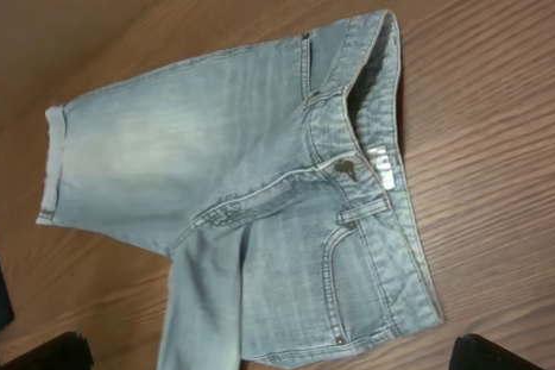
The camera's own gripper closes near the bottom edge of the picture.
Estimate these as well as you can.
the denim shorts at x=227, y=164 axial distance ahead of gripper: 38.1 cm
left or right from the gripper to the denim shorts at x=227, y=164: left
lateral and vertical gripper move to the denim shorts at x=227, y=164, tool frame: left: 5.4 cm, down: 7.2 cm
